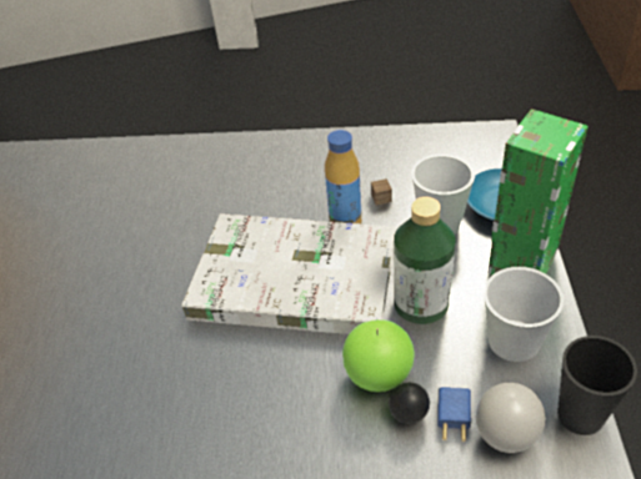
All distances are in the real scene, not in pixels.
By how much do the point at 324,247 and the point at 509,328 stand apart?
26.5 centimetres

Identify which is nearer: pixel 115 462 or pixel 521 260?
pixel 115 462

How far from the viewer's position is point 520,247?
0.783 m

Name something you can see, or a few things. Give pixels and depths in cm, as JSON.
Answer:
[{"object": "book", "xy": [291, 275], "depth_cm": 83.2}, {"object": "box", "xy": [535, 192], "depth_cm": 72.1}, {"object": "cup", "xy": [521, 306], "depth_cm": 76.7}]

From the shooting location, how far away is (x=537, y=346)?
727 millimetres

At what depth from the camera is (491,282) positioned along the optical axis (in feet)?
2.404

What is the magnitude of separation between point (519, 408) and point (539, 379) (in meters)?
0.109

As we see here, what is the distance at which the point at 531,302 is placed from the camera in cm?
75.7

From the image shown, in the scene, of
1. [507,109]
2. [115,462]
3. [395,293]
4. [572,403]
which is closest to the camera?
[572,403]

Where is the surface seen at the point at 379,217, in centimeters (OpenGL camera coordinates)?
(8.0, 3.0, -93.2)

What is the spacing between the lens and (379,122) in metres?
2.462

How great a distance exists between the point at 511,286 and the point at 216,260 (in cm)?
35.7

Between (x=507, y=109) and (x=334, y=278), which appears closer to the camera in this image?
(x=334, y=278)

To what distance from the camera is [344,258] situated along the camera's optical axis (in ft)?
2.770

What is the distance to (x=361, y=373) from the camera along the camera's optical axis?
69.6 centimetres

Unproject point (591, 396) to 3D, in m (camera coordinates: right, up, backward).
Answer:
(0.250, -0.145, -0.611)

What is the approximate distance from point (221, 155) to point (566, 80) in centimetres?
193.5

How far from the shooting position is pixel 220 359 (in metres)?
0.783
